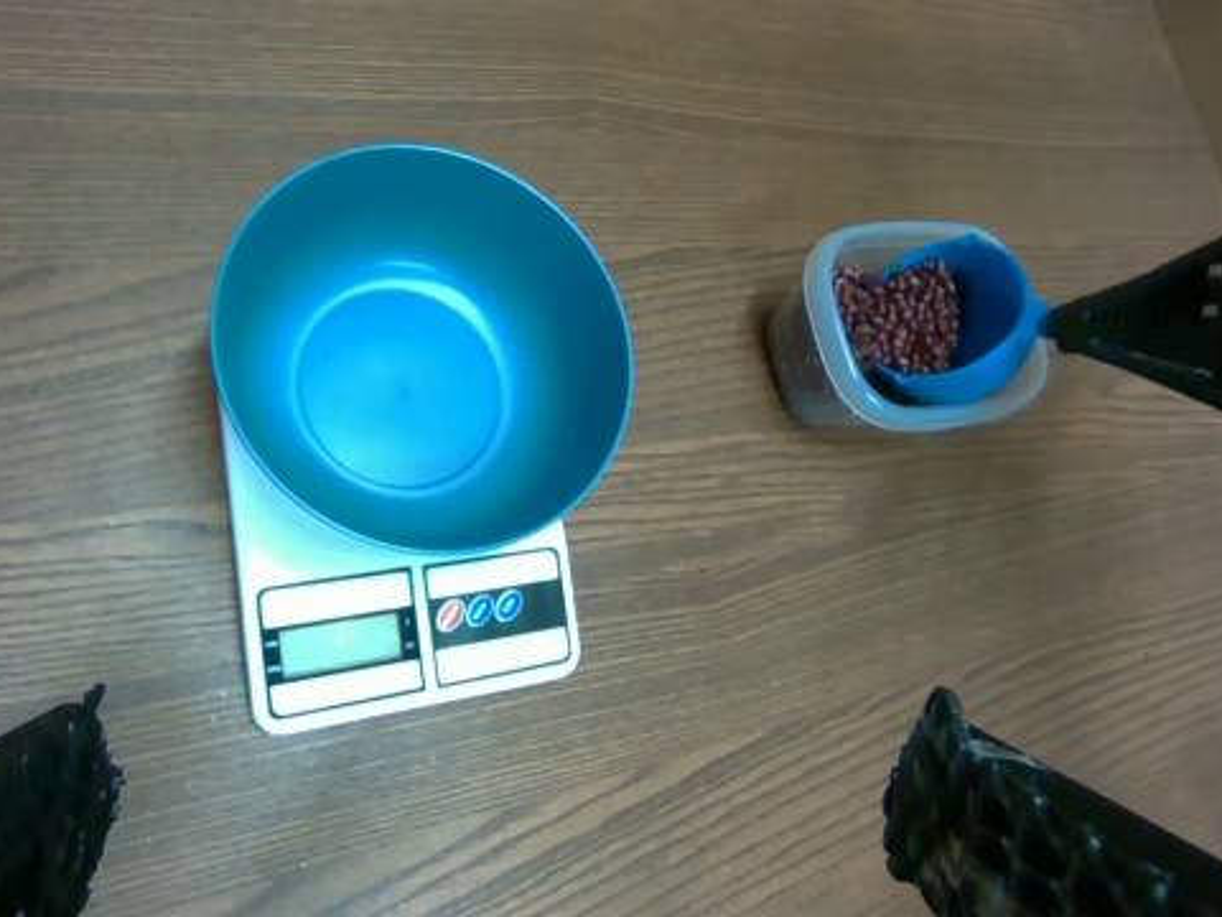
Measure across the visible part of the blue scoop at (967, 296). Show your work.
Physical size ≈ 9.6 cm
Edge pixels: (953, 404), (975, 238)
Size in pixels = sqrt((975 - 953)^2 + (404 - 238)^2) = 167 px
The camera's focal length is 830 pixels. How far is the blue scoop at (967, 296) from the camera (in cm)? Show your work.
Depth = focal length * physical size / size in pixels = 830 * 9.6 / 167 = 47.7 cm
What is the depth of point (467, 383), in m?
0.386
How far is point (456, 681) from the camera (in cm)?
37.6
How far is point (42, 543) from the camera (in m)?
0.343
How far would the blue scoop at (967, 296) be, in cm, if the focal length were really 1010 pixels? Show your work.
Depth = focal length * physical size / size in pixels = 1010 * 9.6 / 167 = 58.1 cm
